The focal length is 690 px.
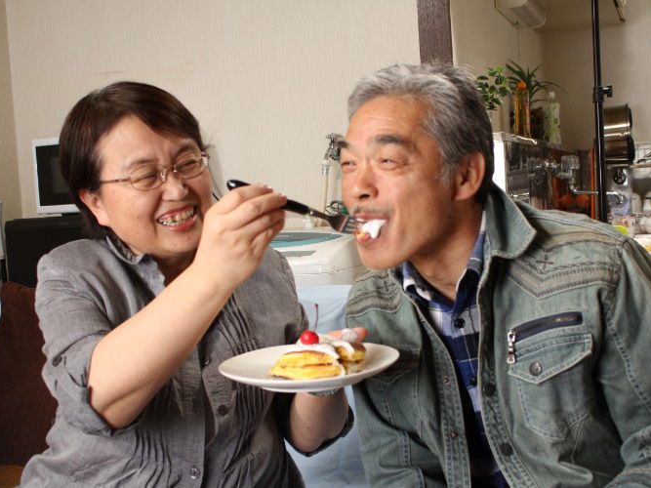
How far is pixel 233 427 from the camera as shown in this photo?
1.33 m

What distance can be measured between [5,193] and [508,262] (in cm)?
394

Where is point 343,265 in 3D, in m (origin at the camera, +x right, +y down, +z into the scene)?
(0.07, 0.09, 2.73)

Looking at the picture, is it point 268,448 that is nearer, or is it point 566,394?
point 566,394

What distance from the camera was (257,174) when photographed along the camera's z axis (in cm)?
387

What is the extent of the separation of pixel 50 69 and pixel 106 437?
141 inches

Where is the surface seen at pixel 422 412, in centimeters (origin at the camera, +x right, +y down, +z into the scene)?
(18, 31, 128)

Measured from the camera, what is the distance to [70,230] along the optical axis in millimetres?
3477

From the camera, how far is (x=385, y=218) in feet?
3.89

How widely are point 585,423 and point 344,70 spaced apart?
9.12ft

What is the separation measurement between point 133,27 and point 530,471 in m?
3.63

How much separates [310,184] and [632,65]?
3.50 meters

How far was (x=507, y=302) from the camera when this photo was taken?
1.21 meters

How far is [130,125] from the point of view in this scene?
4.19ft

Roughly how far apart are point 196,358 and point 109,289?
8.1 inches

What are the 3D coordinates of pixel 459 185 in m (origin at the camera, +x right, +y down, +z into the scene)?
(0.24, -0.10, 1.25)

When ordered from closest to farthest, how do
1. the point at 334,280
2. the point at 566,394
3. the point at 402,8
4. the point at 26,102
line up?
the point at 566,394
the point at 334,280
the point at 402,8
the point at 26,102

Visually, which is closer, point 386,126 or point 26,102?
point 386,126

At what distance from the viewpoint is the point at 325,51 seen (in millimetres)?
3647

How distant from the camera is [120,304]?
130 cm

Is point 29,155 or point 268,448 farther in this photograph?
point 29,155

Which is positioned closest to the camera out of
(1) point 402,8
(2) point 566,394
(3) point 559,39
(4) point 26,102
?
(2) point 566,394

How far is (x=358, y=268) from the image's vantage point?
2.89 m
